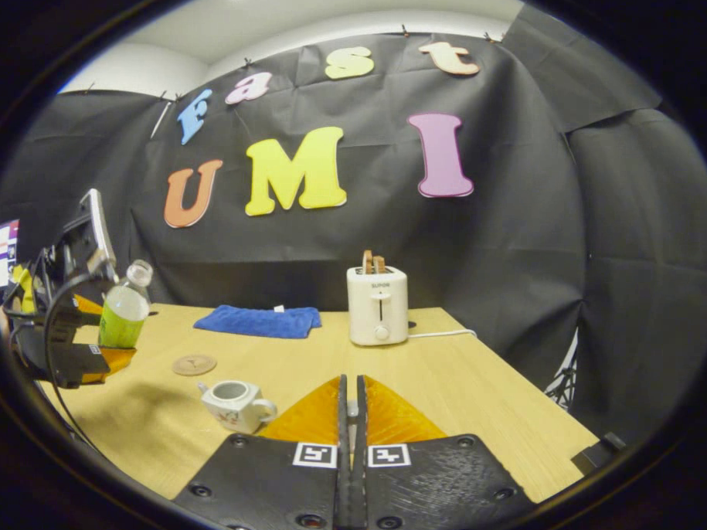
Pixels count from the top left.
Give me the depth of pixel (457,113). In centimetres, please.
It's roughly 62.6 centimetres from the lens.
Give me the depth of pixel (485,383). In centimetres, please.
It's roughly 30.3 centimetres from the lens.
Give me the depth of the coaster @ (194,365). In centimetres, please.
It's roughly 38.4 centimetres from the lens.
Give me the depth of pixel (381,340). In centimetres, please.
It's roughly 50.1 centimetres from the lens.
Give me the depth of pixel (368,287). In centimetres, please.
It's roughly 50.5 centimetres from the lens.
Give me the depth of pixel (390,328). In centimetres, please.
It's roughly 50.4 centimetres from the lens.
